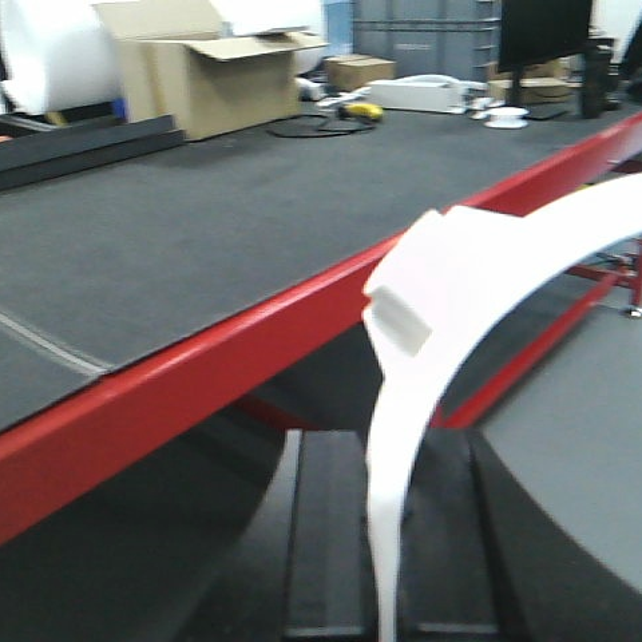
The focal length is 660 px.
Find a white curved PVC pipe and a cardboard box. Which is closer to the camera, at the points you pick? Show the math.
White curved PVC pipe: at (467, 264), depth ≈ 11.2 cm
Cardboard box: at (220, 86), depth ≈ 168.0 cm
Comparison: 11.2 < 168.0
Closer to the camera: white curved PVC pipe
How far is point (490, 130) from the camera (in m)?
1.699
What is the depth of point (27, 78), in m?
1.818
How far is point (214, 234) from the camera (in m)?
1.124
